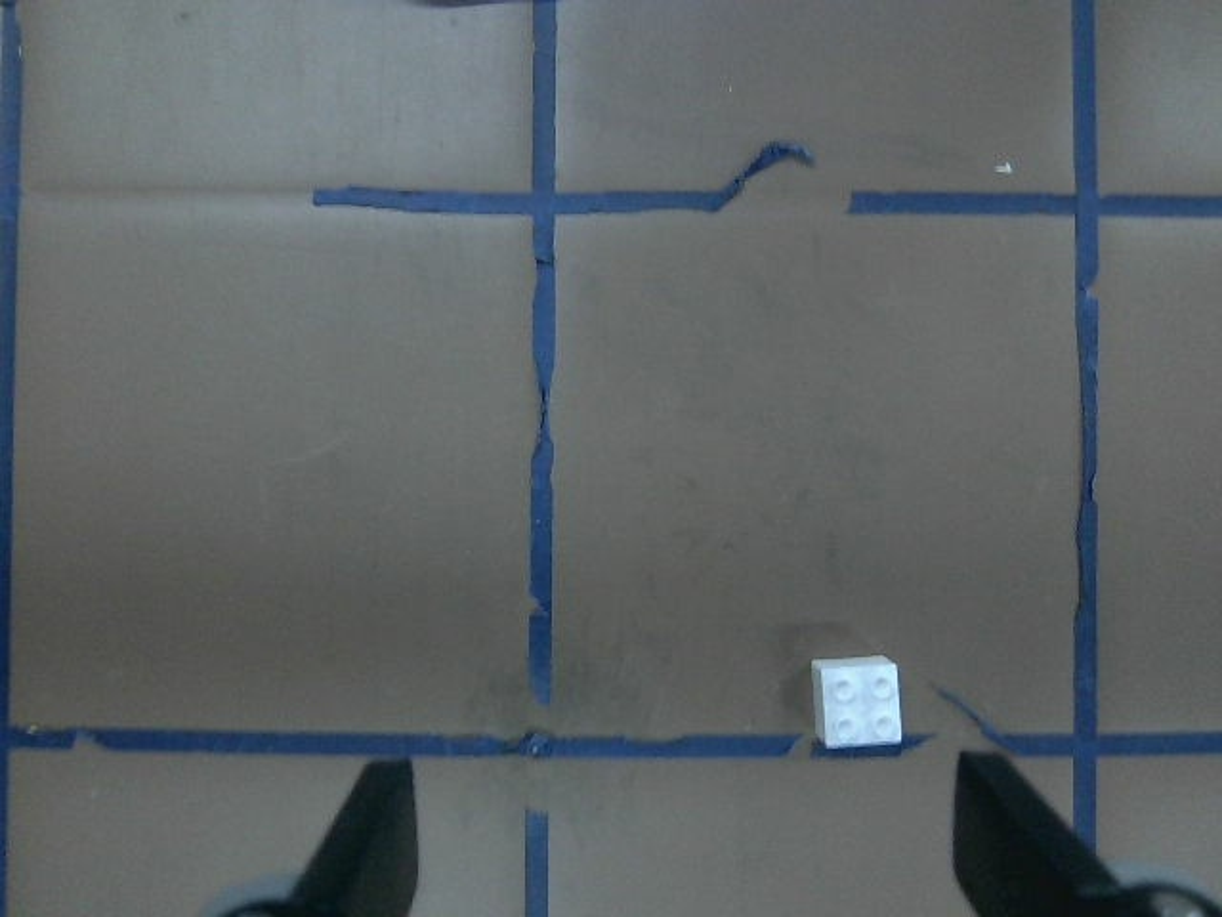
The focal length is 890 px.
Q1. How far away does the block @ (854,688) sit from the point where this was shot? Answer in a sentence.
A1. Seen from the camera, the block @ (854,688) lies at a depth of 14.4 in.

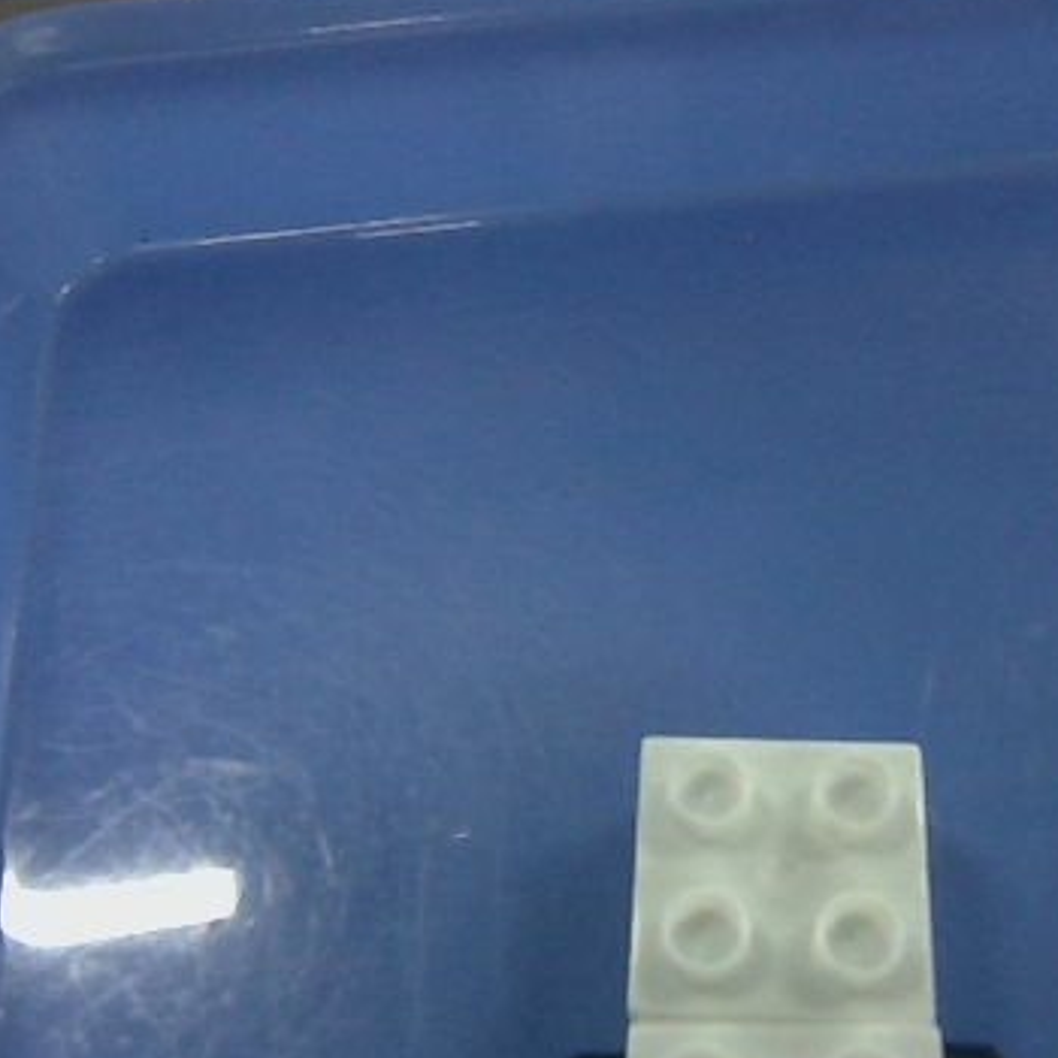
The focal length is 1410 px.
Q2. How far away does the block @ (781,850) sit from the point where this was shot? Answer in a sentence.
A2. Seen from the camera, the block @ (781,850) lies at a depth of 6.0 in.

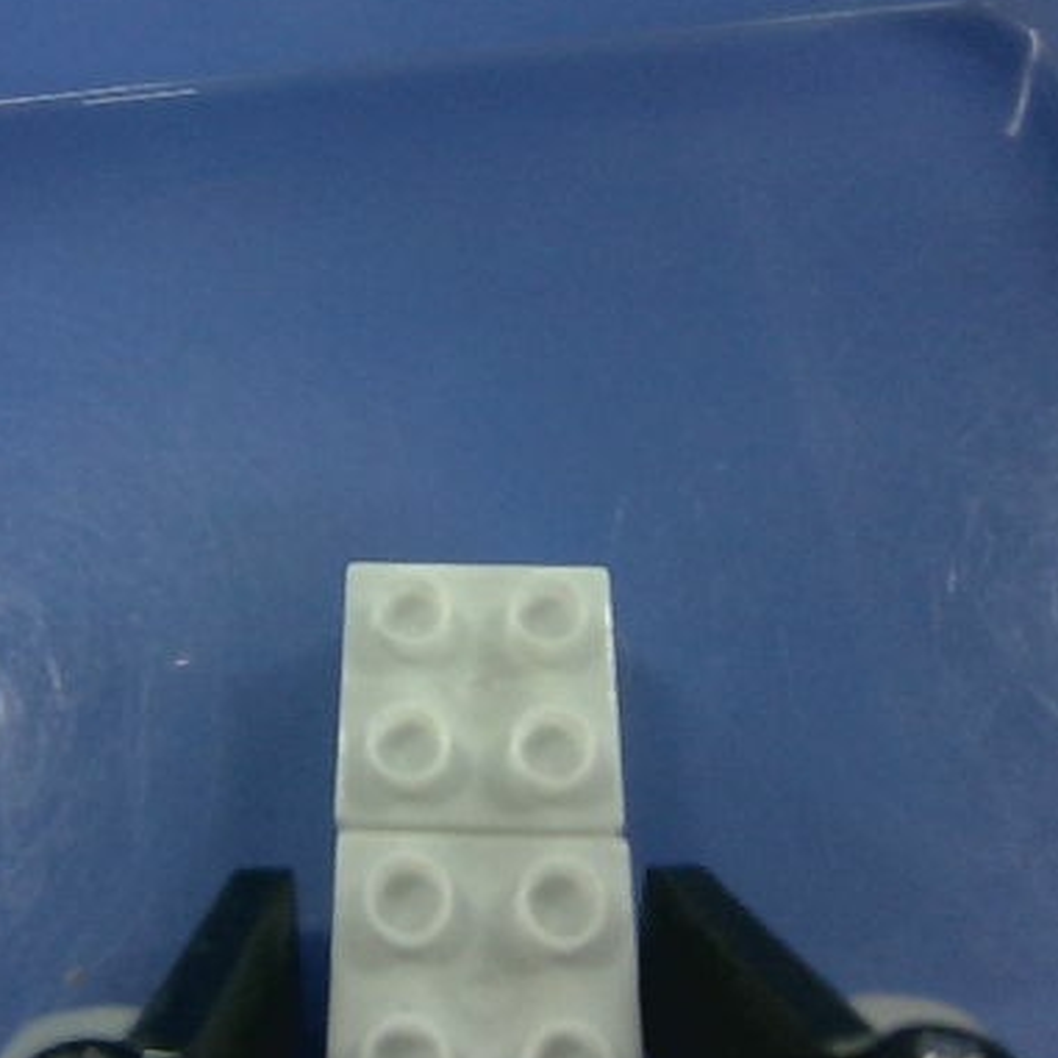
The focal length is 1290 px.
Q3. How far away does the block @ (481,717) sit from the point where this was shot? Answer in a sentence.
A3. Seen from the camera, the block @ (481,717) lies at a depth of 5.8 in.

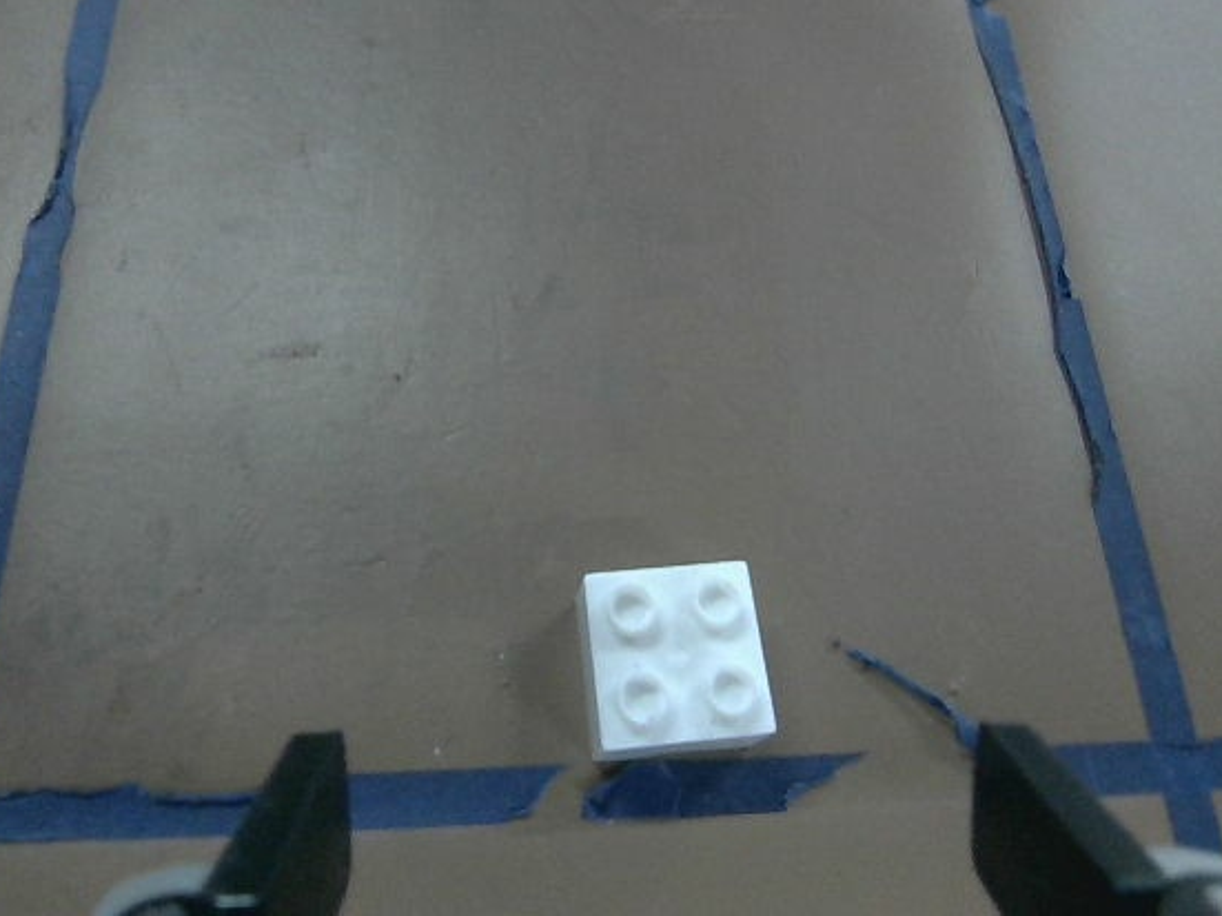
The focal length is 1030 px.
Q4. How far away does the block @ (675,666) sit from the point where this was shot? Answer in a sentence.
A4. Seen from the camera, the block @ (675,666) lies at a depth of 7.3 in.

